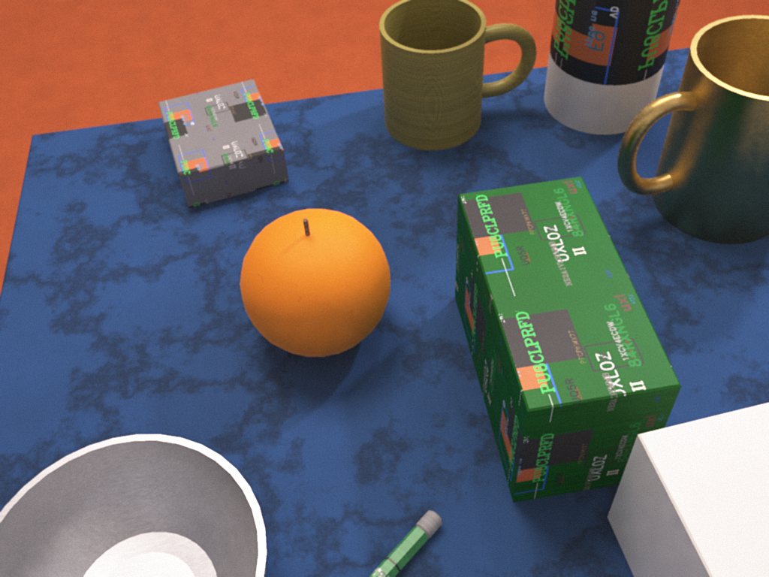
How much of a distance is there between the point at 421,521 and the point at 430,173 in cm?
24.7

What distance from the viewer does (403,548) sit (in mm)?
366

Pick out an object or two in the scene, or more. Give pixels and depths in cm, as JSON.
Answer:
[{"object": "box", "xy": [223, 143], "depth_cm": 52.6}]

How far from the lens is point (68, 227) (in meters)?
0.522

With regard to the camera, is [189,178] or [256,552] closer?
[256,552]

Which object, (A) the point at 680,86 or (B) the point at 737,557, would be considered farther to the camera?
(A) the point at 680,86

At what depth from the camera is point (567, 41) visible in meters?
0.522

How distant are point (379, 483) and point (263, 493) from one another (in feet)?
0.185

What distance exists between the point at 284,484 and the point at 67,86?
1652 millimetres

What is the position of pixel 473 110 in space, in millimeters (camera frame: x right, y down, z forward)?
(59, -119, 544)

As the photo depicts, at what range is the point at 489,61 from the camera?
1799 millimetres

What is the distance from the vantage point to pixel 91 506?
0.374 meters

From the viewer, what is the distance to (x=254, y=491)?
15.62 inches

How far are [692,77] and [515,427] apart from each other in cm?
22.0

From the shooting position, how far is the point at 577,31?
20.08 inches

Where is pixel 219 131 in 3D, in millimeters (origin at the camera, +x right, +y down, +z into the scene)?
(-107, -102, 533)

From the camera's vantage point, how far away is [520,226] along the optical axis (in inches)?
15.37

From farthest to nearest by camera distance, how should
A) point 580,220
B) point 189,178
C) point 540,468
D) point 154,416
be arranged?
point 189,178
point 154,416
point 580,220
point 540,468
